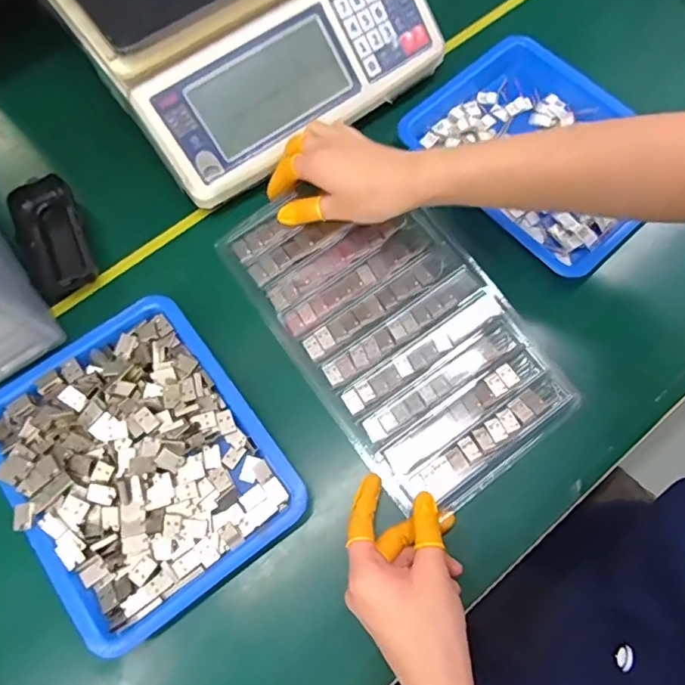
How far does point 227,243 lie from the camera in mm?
471

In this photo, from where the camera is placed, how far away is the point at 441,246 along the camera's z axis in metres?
0.449

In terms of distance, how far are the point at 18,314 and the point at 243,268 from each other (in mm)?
170

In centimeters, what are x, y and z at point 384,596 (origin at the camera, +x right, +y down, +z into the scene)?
(2.6, 15.6, 31.2)

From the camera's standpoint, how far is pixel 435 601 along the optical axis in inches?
12.23

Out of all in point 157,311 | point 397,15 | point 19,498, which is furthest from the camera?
point 397,15

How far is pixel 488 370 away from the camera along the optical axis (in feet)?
1.354

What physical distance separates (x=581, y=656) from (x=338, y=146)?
38.2 cm

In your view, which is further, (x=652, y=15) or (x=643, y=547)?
(x=652, y=15)

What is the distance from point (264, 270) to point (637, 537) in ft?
1.119

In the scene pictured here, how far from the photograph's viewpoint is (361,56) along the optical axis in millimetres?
479

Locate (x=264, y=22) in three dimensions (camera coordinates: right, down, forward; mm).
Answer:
(-64, -267, 458)

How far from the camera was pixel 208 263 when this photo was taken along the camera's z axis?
470mm

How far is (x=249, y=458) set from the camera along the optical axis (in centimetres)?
40.1

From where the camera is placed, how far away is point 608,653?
0.756ft

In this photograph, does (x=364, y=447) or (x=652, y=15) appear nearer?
(x=364, y=447)

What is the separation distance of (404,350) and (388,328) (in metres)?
0.023

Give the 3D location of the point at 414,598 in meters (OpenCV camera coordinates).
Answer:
(0.044, 0.157, 0.310)

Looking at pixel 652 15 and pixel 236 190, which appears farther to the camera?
pixel 652 15

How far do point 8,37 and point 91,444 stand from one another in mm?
440

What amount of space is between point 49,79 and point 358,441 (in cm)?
50.2

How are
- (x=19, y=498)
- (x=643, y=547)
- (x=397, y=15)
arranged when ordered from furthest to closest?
(x=397, y=15) > (x=19, y=498) > (x=643, y=547)

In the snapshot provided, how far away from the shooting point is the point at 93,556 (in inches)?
14.68
